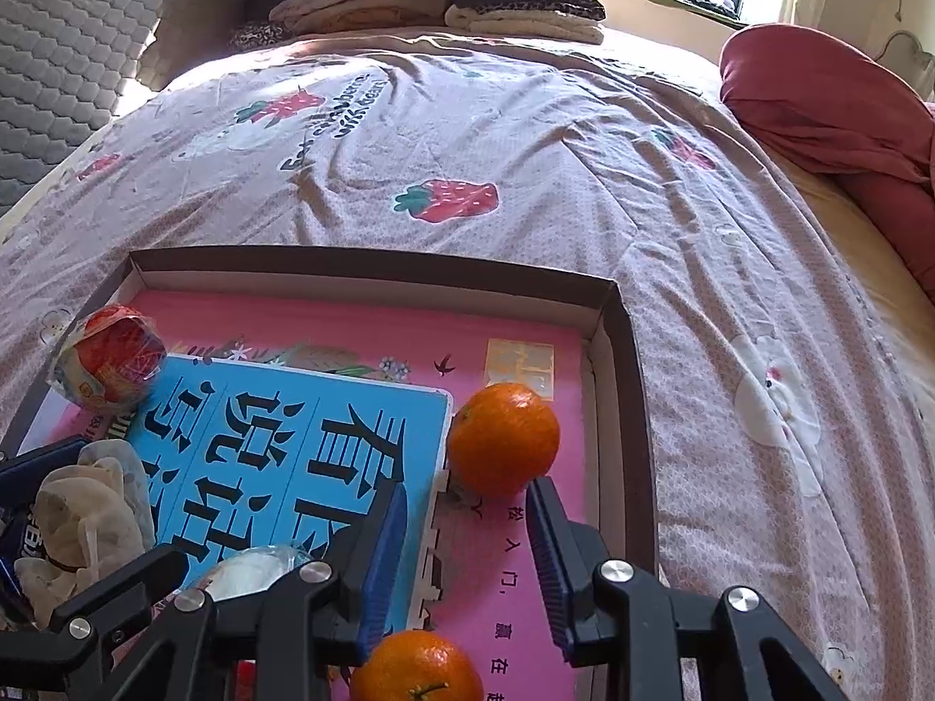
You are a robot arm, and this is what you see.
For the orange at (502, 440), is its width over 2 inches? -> no
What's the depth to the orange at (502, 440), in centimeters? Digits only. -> 13.5
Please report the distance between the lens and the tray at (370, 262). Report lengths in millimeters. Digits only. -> 208
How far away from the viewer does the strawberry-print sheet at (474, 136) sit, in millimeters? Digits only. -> 342
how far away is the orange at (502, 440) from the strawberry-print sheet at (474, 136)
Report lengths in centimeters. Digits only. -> 31.6
